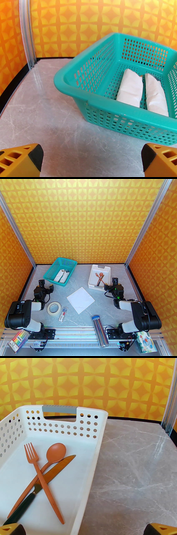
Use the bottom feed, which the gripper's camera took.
fingertip-to-white tray at (101, 429) distance - 156 mm
the fork at (48, 491) lateral offset from the fingertips - left 55 mm
the fork at (48, 491) distance along gripper axis - 112 mm
